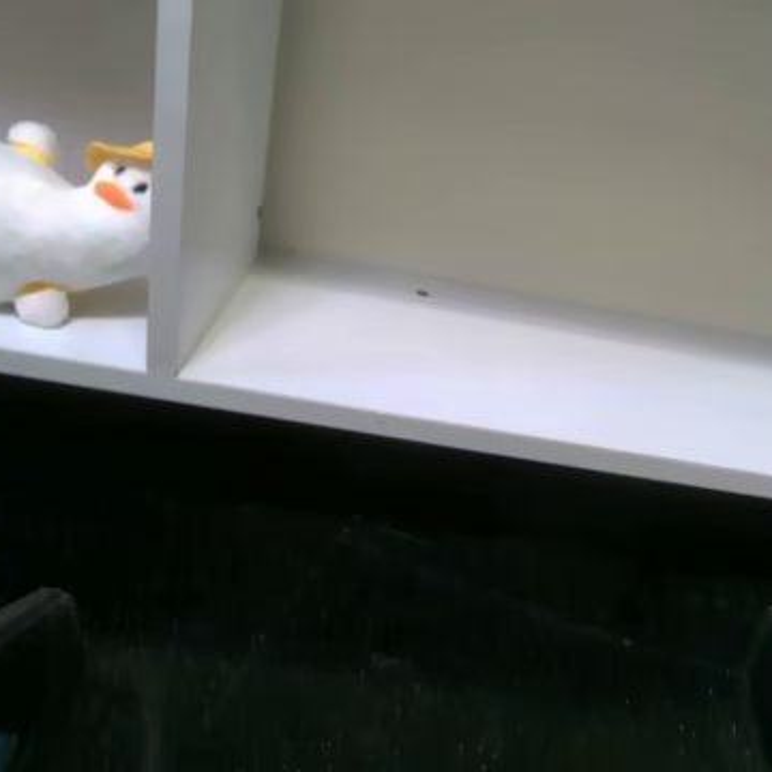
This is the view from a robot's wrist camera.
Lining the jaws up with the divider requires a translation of 9.7 centimetres to the left and 0.6 centimetres up.
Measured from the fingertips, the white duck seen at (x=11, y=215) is 28.2 centimetres away.
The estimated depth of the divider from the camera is 30.4 centimetres.
